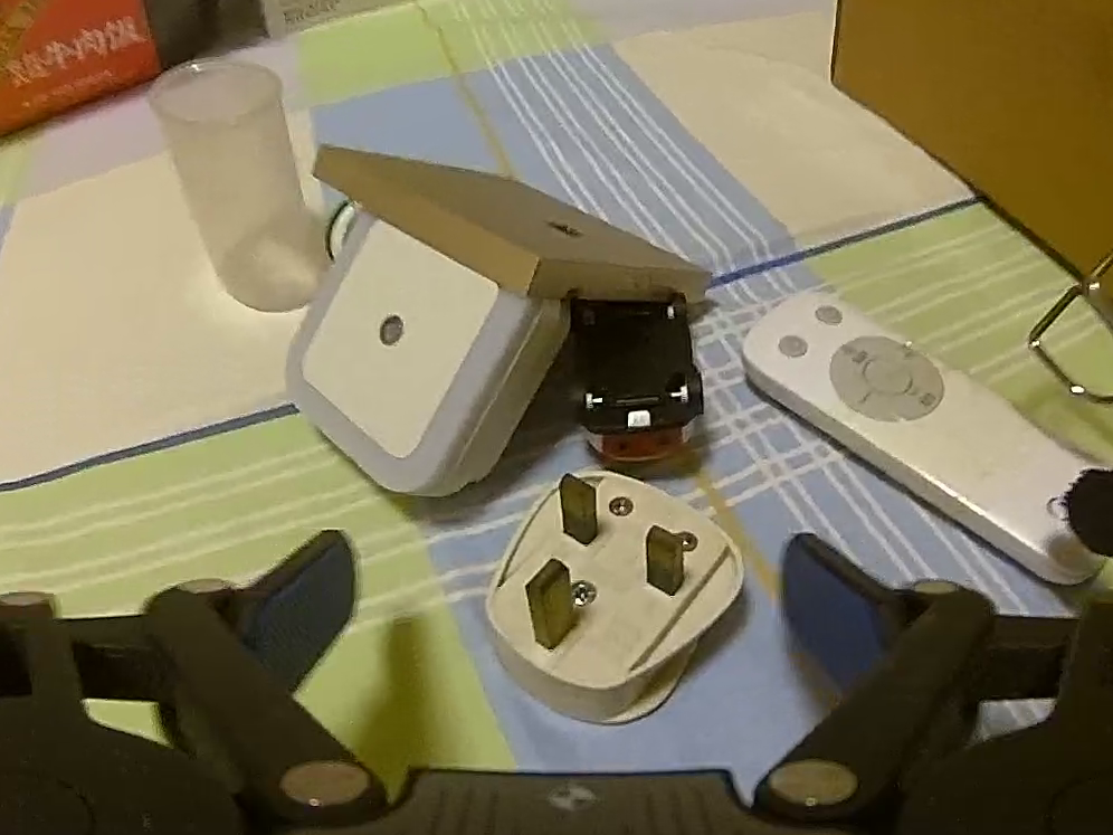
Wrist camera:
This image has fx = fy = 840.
(1) A person faces the camera. To push the white night light toward the white three-pin plug, which way should they slide it, their left or right?
[A] left
[B] right
Solution: [A] left
(2) Suppose this photo were printed on window glass so it reads correctly from indoors. Seen from indoors, is the white three-pin plug to the right or left of the white night light?
[A] left
[B] right
Solution: [B] right
(3) To push the remote off the nearer of the photo's left and right edges, which side of it do I poke, left or right?
[A] right
[B] left
Solution: [B] left
(4) Which way should the camera turn, left or right, for the remote to still be visible after whatever is at the centre of the current view has left the frame?
[A] left
[B] right
Solution: [B] right
(5) Pushing a blind up over this picture from the bottom, which disappears first: the white three-pin plug or the remote?
[A] the remote
[B] the white three-pin plug
Solution: [B] the white three-pin plug
